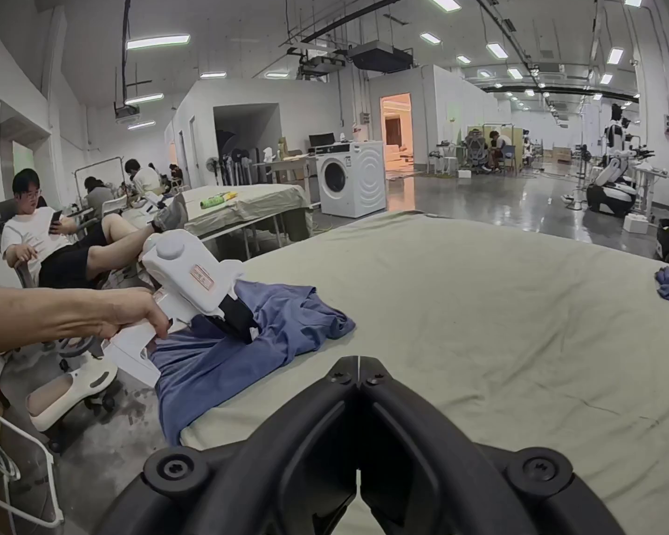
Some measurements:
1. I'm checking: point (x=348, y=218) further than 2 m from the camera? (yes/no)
Yes
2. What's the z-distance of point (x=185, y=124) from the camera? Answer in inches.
222
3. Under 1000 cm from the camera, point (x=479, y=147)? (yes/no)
Yes
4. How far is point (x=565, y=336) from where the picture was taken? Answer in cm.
35
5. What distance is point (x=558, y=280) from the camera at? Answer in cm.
51
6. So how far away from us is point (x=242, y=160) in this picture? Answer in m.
5.82
